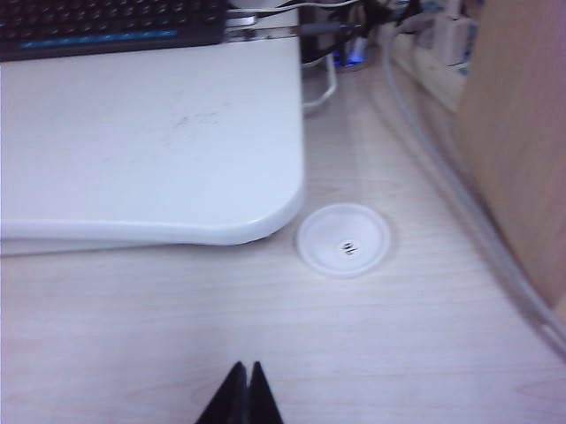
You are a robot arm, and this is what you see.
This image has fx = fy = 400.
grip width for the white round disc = 72 mm
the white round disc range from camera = 304 mm
